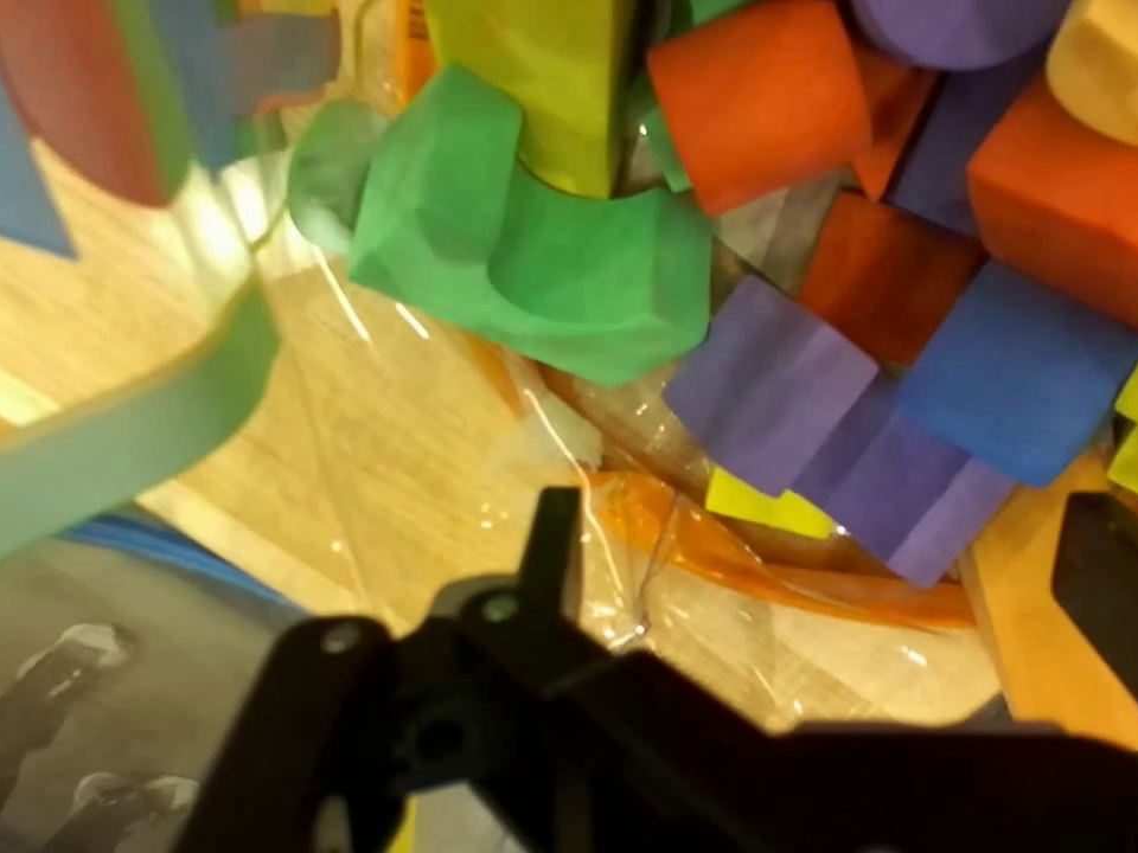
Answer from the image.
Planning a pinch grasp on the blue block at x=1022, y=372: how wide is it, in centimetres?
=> 3.7cm
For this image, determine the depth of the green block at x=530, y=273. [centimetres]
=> 19.7cm
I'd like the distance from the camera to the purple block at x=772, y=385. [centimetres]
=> 18.1cm
